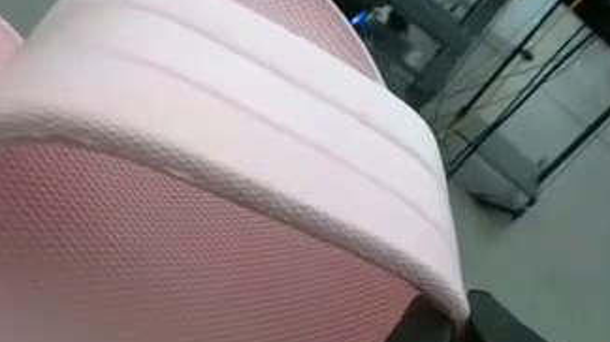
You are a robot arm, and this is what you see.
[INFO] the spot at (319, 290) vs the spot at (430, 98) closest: spot at (319, 290)
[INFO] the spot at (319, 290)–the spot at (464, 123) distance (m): 2.82
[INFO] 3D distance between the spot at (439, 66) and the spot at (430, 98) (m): 0.15
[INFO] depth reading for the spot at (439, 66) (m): 2.53
